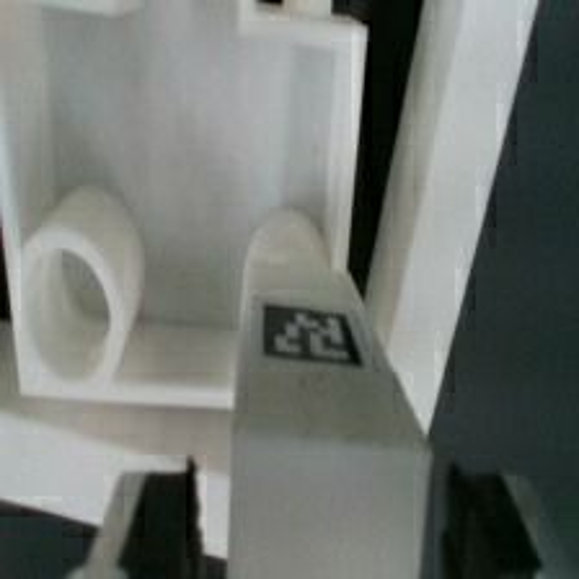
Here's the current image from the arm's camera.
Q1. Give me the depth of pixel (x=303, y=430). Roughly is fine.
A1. 62 millimeters or so.

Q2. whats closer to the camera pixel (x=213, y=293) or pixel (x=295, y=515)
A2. Pixel (x=295, y=515), it seems.

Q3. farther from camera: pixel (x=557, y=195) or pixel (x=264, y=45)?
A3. Probably pixel (x=557, y=195).

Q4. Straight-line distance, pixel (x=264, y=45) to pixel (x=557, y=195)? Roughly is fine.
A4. Approximately 116 millimeters.

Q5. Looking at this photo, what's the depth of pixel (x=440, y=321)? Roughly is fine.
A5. Depth: 134 millimeters.

